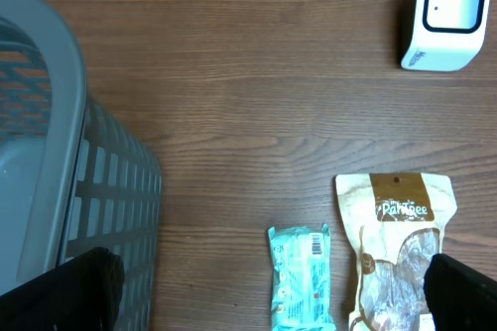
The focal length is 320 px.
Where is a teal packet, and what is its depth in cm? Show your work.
Location: (300, 245)
Opposite edges: (273, 280), (329, 277)
Size in pixels = √((329 − 273)² + (280 − 277)²) = 56 px
Physical size ≈ 6.8 cm
Distance = focal length × physical size ÷ size in pixels = 320 × 6.8 ÷ 56 = 38.9 cm
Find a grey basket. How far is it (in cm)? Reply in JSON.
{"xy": [57, 175], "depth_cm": 13.1}
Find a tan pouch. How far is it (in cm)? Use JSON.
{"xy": [399, 206], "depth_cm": 39.0}
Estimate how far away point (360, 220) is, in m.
0.390
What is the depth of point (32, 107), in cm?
31.6
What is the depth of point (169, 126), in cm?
44.6
